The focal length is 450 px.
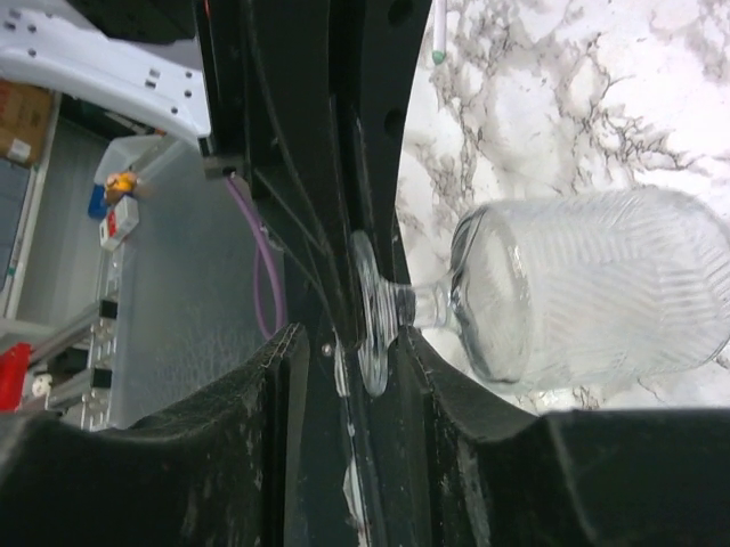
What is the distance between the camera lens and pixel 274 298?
508 millimetres

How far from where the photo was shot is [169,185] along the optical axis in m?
0.758

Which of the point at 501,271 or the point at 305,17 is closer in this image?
the point at 305,17

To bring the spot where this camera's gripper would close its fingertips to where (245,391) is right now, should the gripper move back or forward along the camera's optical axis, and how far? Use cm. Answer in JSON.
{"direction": "back", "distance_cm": 6.0}

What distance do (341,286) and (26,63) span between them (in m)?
0.357

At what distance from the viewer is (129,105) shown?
1.199 ft

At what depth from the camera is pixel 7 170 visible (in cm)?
178.9

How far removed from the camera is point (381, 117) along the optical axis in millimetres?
141

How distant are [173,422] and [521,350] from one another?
10.6 cm

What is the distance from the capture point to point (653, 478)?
3.0 centimetres

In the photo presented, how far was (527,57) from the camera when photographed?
0.409m

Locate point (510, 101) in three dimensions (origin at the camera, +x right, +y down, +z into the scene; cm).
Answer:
(13.0, -16.0, 40.6)

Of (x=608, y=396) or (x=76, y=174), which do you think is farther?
(x=76, y=174)

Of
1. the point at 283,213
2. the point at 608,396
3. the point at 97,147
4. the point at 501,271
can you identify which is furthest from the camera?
the point at 97,147

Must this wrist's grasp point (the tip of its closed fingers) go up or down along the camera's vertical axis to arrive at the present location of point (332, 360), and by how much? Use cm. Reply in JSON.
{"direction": "down", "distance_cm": 6.2}

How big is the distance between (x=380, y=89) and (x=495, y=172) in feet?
0.932

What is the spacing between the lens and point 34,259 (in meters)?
1.909

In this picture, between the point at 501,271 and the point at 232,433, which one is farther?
the point at 501,271

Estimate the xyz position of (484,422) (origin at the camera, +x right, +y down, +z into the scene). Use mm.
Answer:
(18, 23, 70)

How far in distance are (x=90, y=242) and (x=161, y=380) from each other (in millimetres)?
1928

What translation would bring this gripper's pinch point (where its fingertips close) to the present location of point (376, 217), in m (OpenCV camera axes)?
(0.009, -0.040, 0.004)

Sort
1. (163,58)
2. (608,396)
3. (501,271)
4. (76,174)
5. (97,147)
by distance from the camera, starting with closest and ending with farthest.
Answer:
(501,271) → (608,396) → (163,58) → (76,174) → (97,147)

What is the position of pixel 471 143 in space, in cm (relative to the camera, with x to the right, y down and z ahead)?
(9.7, -12.6, 41.8)

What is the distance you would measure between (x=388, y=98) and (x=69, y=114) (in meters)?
2.667

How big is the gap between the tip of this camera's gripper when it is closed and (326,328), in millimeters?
308

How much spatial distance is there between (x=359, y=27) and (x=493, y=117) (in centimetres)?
32.3

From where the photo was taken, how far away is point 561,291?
0.143 metres
